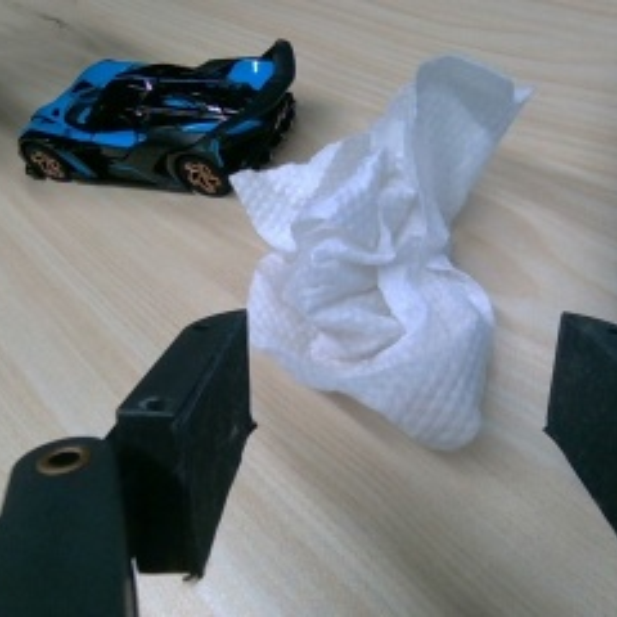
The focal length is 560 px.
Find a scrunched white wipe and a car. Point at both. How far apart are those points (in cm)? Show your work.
Scrunched white wipe: at (368, 299), depth ≈ 14.6 cm
Car: at (152, 124), depth ≈ 24.0 cm
Difference across the image ≈ 11.7 cm
Depth difference = 24.0 − 14.6 = 9.4 cm
Distance = √(difference across the image² + depth difference²) = √(11.7² + 9.4²) = 15.0 cm
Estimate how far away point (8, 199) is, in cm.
27.0
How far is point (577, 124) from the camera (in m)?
0.224
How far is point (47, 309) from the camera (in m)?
0.220
